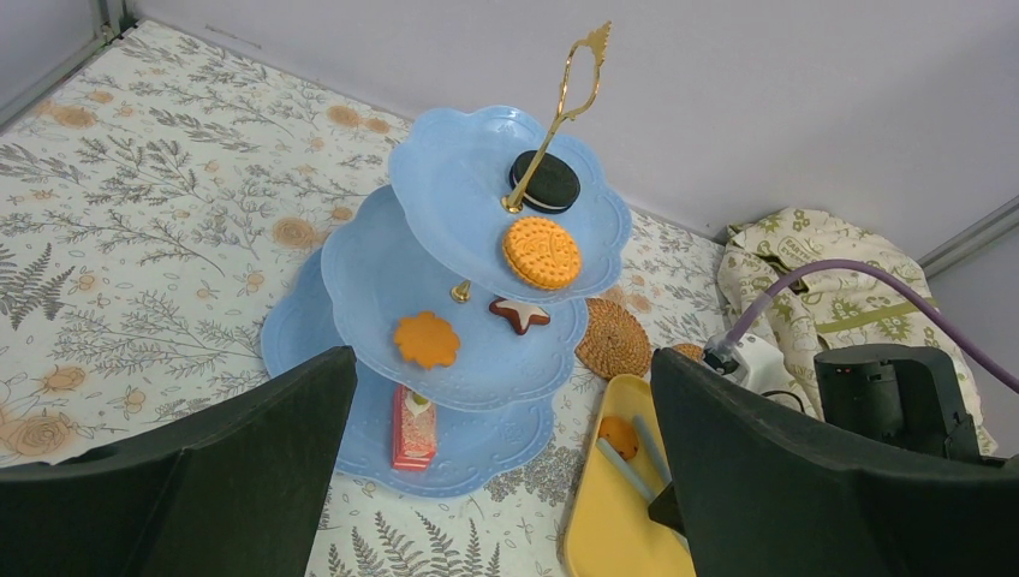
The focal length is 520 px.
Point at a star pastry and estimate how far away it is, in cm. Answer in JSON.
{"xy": [522, 321], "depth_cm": 39.1}
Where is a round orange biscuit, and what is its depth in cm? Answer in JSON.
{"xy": [540, 247], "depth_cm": 29.7}
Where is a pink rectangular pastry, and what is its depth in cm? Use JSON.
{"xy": [415, 444], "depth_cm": 37.6}
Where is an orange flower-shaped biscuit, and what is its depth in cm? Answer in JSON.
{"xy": [425, 339], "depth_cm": 34.2}
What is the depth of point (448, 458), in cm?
41.4
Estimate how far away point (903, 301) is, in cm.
70.9
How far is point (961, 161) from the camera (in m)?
0.698
